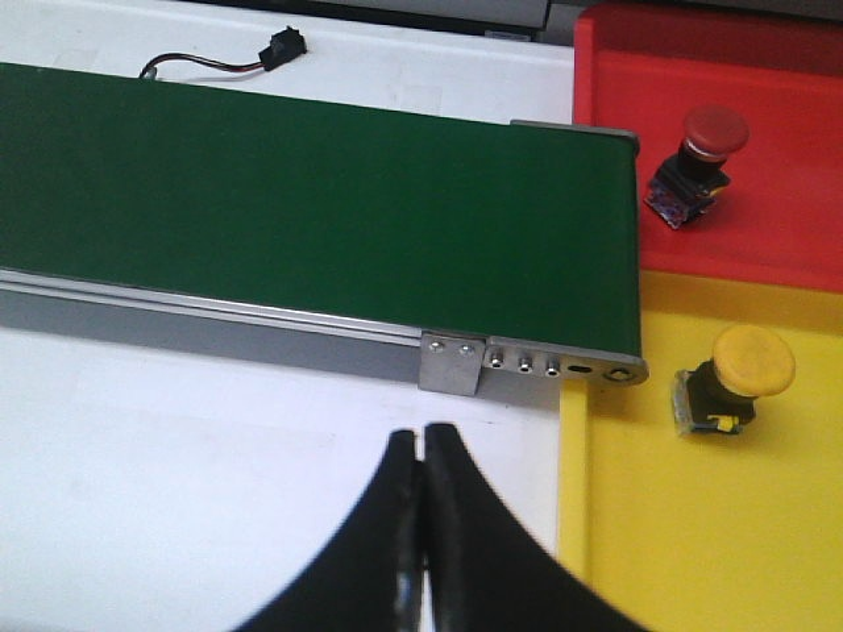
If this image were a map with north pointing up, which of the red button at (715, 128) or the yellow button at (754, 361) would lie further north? the red button
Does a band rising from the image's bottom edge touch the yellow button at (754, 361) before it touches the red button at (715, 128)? yes
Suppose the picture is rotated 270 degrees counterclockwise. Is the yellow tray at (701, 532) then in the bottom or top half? bottom
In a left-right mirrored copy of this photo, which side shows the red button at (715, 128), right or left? left
